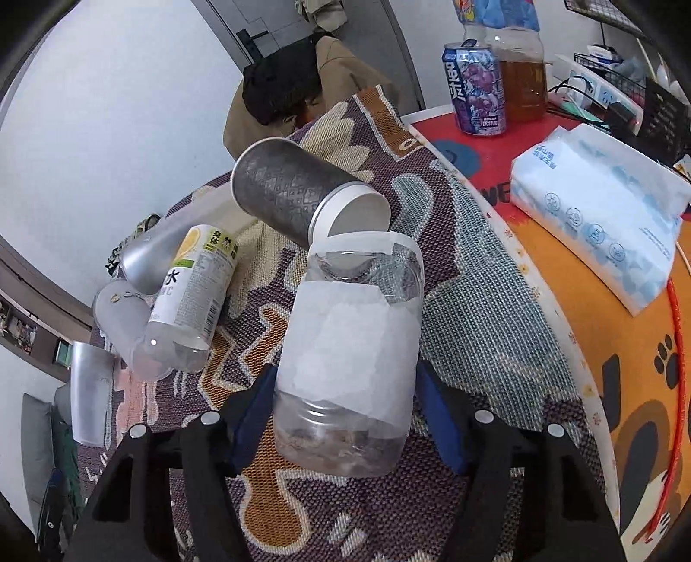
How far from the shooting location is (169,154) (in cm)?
119.7

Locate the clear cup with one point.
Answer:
[350,359]

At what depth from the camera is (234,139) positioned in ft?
2.377

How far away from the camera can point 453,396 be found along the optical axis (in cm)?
8.4

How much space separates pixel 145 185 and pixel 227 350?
5.988 feet

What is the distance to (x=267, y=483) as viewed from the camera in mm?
141

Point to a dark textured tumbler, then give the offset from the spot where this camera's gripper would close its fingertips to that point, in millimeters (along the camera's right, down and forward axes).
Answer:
[293, 190], offset (-37, -111, 44)

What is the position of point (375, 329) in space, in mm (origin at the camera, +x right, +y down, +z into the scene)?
(12, 13, 104)

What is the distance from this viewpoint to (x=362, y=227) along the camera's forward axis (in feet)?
0.572

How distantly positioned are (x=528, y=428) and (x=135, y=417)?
0.377m

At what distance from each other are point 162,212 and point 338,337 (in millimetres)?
2003

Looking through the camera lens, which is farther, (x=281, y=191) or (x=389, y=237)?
(x=281, y=191)

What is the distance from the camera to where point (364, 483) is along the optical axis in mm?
125

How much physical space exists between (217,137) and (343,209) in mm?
1592

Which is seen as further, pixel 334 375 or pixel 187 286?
pixel 187 286

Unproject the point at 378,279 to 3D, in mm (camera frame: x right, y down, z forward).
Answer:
(14, -7, 112)

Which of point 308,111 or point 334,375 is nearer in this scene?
point 334,375

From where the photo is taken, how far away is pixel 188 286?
0.634ft

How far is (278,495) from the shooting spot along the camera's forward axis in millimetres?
135
